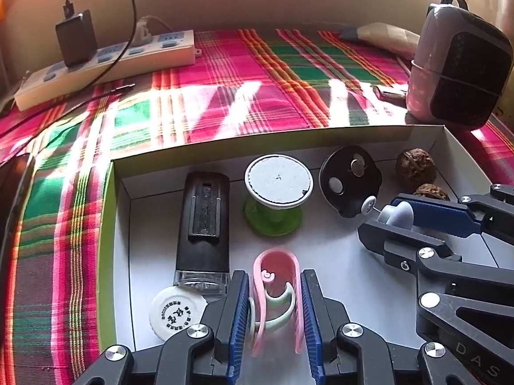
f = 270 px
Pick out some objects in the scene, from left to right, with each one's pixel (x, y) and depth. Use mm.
black power adapter: [75, 35]; 206 mm
white power strip: [172, 50]; 255 mm
green and white stand: [278, 186]; 130 mm
black plastic disc: [350, 175]; 152 mm

